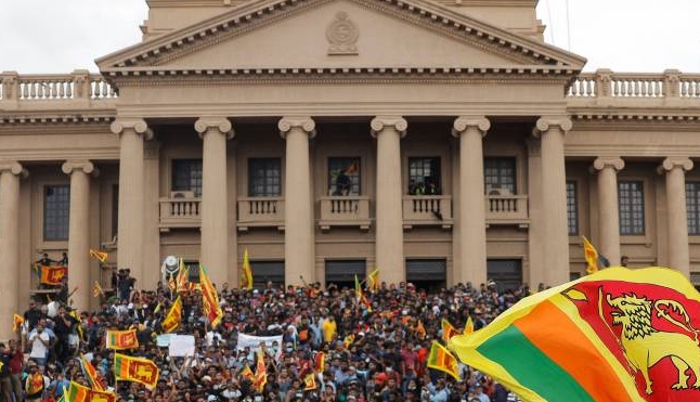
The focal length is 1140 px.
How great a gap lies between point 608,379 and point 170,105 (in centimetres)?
3561

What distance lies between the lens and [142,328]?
31673 mm

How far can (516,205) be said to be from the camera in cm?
4525

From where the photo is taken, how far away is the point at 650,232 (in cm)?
4837

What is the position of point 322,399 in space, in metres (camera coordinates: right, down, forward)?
(-0.62, 4.42, 25.42)

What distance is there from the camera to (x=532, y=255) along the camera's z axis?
147 feet

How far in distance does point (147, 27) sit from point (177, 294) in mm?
16507

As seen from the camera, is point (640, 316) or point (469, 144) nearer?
point (640, 316)

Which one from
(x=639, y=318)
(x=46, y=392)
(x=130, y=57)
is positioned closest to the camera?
(x=639, y=318)

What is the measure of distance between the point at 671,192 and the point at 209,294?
23.2 m

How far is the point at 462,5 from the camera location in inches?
1872

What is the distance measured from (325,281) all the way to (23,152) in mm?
13667

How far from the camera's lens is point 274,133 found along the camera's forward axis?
4575 cm

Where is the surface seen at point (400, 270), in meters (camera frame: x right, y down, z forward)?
(1.82, 2.50, 41.21)

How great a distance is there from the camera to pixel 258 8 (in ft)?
138

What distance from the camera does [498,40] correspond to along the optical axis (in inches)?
1677

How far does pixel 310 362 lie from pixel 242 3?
2173 cm

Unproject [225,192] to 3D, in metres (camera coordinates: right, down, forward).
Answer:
(-4.61, -0.32, 42.56)

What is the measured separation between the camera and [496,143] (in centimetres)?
4624

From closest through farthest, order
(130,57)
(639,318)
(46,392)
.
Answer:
(639,318), (46,392), (130,57)

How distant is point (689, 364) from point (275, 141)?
37906mm

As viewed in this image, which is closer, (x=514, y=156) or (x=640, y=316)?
(x=640, y=316)

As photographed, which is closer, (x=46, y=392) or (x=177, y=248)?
(x=46, y=392)
